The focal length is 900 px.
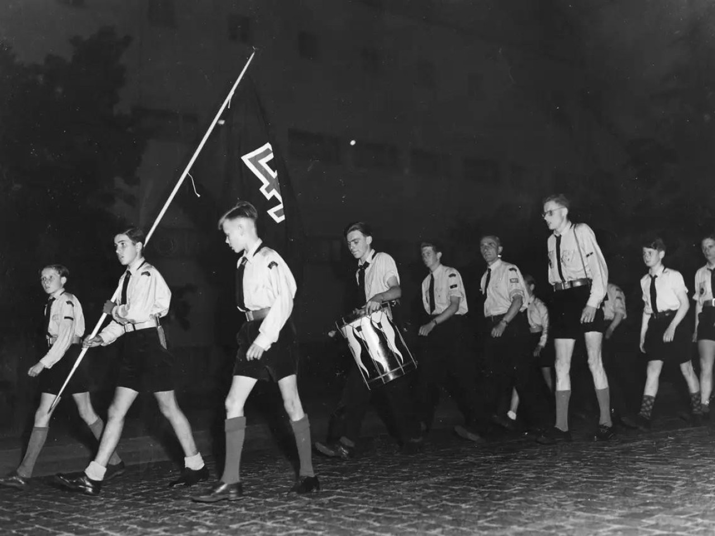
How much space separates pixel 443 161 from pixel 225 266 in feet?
55.5

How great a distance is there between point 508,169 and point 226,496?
91.3 feet

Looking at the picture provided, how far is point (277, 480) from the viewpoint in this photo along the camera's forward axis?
21.5 ft

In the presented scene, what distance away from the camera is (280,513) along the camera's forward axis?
5168 mm

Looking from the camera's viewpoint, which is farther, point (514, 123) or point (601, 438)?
point (514, 123)

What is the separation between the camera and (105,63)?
35.5ft

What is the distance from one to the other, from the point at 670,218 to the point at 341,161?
40.0 ft

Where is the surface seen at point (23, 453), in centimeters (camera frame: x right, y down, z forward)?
(-289, 160, 783)

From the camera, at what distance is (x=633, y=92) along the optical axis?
19.4 meters

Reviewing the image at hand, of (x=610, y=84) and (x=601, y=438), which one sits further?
(x=610, y=84)

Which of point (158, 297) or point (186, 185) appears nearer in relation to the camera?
point (158, 297)

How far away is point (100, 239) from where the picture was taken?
1067 centimetres

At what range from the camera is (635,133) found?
18.4 meters

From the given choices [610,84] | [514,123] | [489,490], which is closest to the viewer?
[489,490]

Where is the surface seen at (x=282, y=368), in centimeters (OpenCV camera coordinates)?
(-49, 66, 594)

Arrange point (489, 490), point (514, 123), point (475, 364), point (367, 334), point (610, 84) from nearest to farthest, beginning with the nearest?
1. point (489, 490)
2. point (367, 334)
3. point (475, 364)
4. point (610, 84)
5. point (514, 123)

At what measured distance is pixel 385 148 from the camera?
2862cm

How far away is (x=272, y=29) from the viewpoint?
26.2 meters

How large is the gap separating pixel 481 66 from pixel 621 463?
26.0m

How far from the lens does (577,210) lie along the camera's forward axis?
19.0 metres

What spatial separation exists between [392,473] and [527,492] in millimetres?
1394

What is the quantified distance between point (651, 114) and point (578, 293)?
11109 mm

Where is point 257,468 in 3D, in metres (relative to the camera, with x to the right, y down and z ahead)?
(-0.80, 1.61, 7.23)
